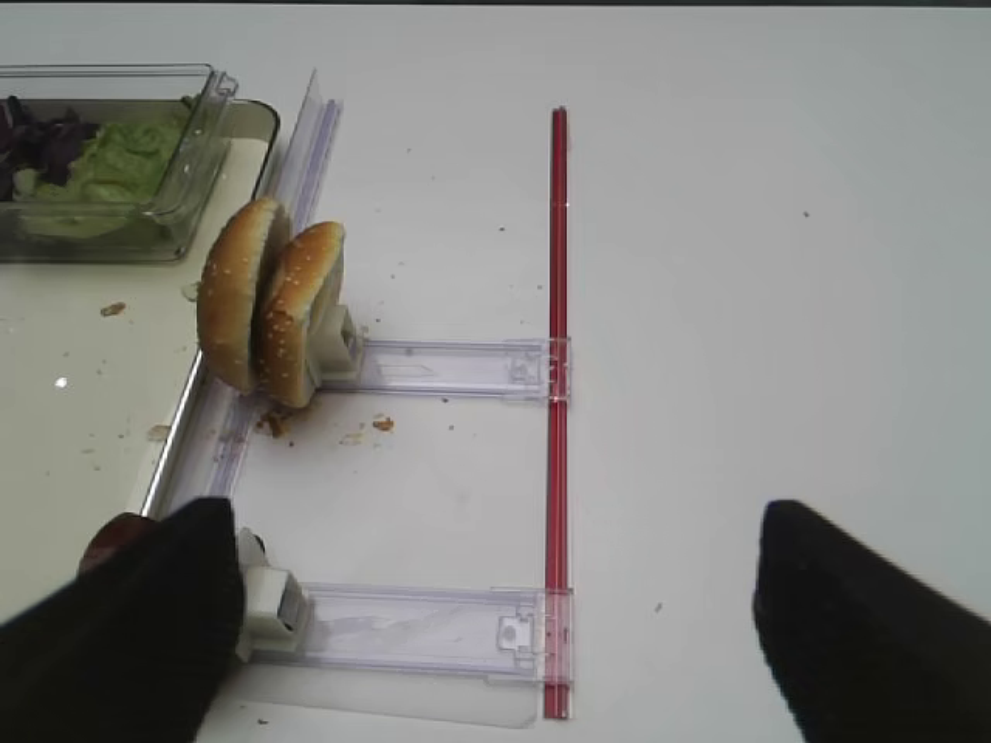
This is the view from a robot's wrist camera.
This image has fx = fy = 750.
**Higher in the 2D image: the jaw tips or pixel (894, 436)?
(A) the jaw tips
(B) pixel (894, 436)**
B

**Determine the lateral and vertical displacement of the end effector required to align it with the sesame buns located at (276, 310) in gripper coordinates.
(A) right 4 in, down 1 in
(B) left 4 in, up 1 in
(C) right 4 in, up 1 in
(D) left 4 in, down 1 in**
D

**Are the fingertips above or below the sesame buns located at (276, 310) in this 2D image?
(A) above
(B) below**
B

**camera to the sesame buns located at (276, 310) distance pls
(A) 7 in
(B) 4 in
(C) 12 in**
C

